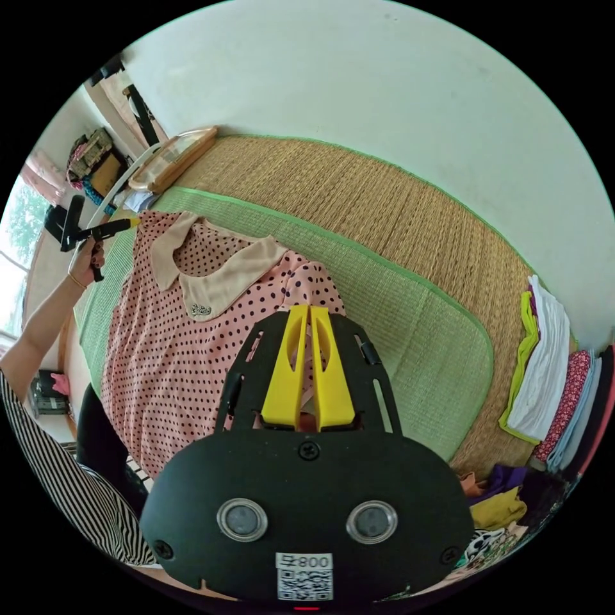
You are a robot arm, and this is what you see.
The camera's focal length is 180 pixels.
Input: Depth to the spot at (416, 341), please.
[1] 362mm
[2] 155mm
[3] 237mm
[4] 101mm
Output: [3] 237mm
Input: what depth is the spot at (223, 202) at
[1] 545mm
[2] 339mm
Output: [2] 339mm
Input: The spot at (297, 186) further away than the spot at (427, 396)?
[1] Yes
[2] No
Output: [1] Yes
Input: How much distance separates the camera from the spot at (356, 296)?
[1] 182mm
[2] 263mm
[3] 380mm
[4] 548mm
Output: [2] 263mm
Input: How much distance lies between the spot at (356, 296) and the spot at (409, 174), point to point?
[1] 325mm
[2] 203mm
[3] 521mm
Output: [1] 325mm
